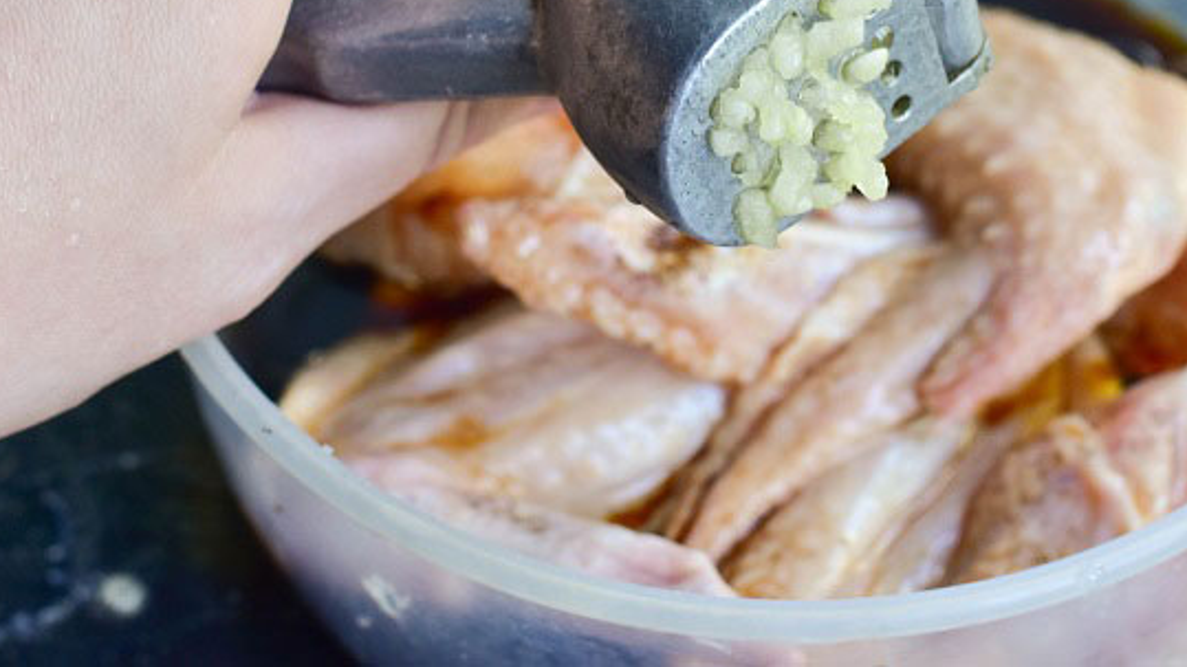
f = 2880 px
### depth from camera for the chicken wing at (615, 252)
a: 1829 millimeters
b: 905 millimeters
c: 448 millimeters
c

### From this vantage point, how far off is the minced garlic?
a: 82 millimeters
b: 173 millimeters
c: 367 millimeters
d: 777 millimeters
c

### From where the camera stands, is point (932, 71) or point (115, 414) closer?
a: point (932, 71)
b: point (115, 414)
a

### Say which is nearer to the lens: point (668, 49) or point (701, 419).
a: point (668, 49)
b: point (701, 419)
a

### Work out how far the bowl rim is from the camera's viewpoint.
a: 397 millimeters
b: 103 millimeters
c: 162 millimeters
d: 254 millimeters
a

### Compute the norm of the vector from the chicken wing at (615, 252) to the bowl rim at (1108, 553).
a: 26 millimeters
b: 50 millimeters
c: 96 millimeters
c

